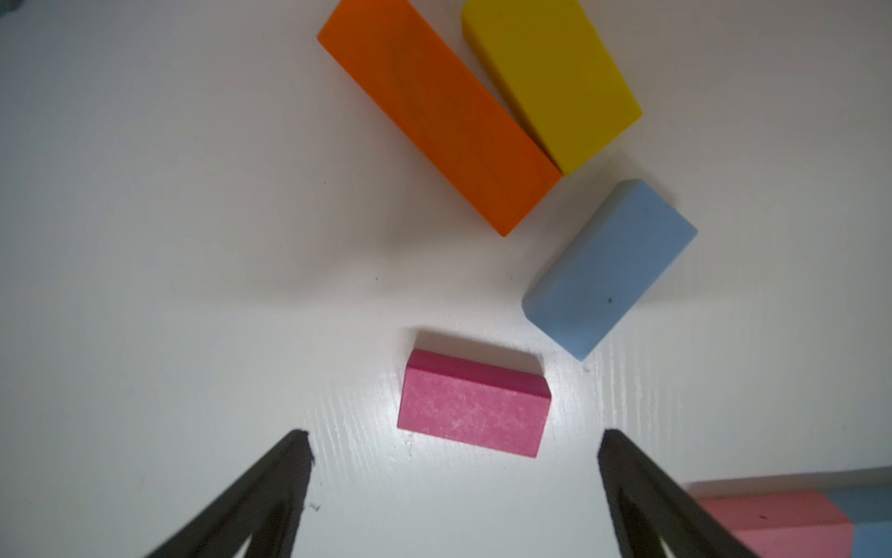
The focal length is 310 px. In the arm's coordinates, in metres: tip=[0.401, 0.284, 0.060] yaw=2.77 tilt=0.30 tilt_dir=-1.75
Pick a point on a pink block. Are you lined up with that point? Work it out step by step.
Pink block: pixel (468, 401)
Spot straight below the gripper: (455, 394)
Offset right in the picture: about 0.006 m
Offset up in the picture: about -0.003 m
Picture right, in the arm's axes = (cos(yaw), sin(yaw)) = (cos(2.77), sin(2.77)) = (-0.932, 0.363)
Picture up, in the arm's axes = (-sin(yaw), cos(yaw)) = (-0.363, -0.932)
Move = offset right * picture right + offset up * picture up = 0.006 * (-0.932, 0.363) + (-0.003) * (-0.363, -0.932) = (-0.005, 0.005) m
Goal = tip + move = (0.401, 0.284) + (-0.005, 0.005) = (0.396, 0.289) m
Distance to move = sqrt((-0.005)^2 + 0.005^2) = 0.007 m
Lined up (within 0.02 m)? 0.007 < 0.02, so yes
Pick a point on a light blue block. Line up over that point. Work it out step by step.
Light blue block: pixel (636, 233)
Spot straight below the gripper: (455, 394)
Offset right in the picture: about 0.067 m
Offset up in the picture: about 0.062 m
Picture right, in the arm's axes = (cos(yaw), sin(yaw)) = (cos(2.77), sin(2.77)) = (-0.932, 0.363)
Picture up, in the arm's axes = (-sin(yaw), cos(yaw)) = (-0.363, -0.932)
Move = offset right * picture right + offset up * picture up = 0.067 * (-0.932, 0.363) + 0.062 * (-0.363, -0.932) = (-0.085, -0.033) m
Goal = tip + move = (0.401, 0.284) + (-0.085, -0.033) = (0.316, 0.251) m
Distance to move = sqrt((-0.085)^2 + (-0.033)^2) = 0.091 m
Already lined up (within 0.02 m)? 0.091 >= 0.02, so no
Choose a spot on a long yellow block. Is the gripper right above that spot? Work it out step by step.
Long yellow block: pixel (534, 41)
Spot straight below the gripper: (455, 394)
Offset right in the picture: about 0.026 m
Offset up in the picture: about 0.123 m
Picture right, in the arm's axes = (cos(yaw), sin(yaw)) = (cos(2.77), sin(2.77)) = (-0.932, 0.363)
Picture up, in the arm's axes = (-sin(yaw), cos(yaw)) = (-0.363, -0.932)
Move = offset right * picture right + offset up * picture up = 0.026 * (-0.932, 0.363) + 0.123 * (-0.363, -0.932) = (-0.069, -0.105) m
Goal = tip + move = (0.401, 0.284) + (-0.069, -0.105) = (0.332, 0.179) m
Distance to move = sqrt((-0.069)^2 + (-0.105)^2) = 0.126 m
Lined up (within 0.02 m)? 0.126 >= 0.02, so no
